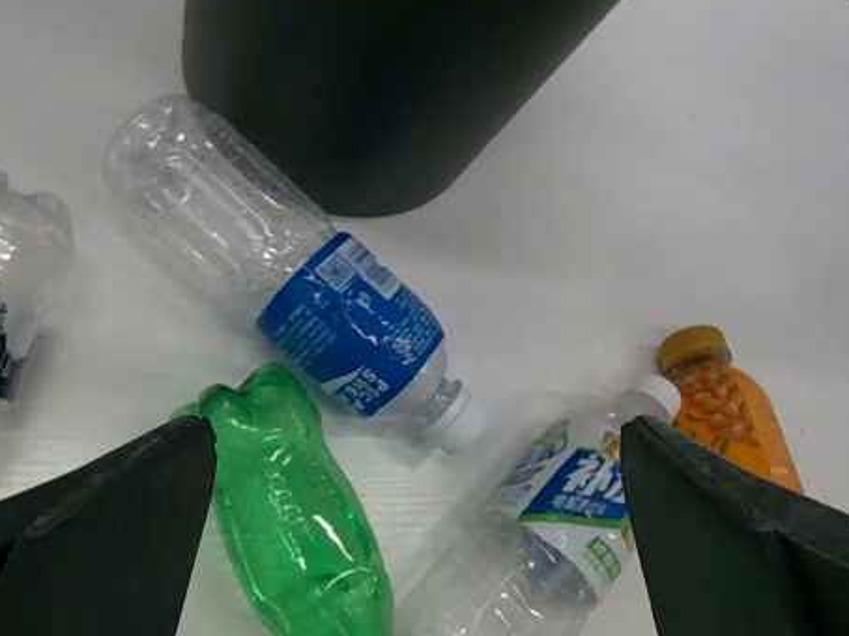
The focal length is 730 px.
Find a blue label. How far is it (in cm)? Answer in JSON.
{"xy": [343, 318], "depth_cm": 32.0}
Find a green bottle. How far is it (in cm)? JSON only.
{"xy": [305, 558], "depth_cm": 29.5}
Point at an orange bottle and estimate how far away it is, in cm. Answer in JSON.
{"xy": [726, 414], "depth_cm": 39.8}
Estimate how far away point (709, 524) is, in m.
0.10
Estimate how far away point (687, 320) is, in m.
0.48
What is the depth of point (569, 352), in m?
0.44
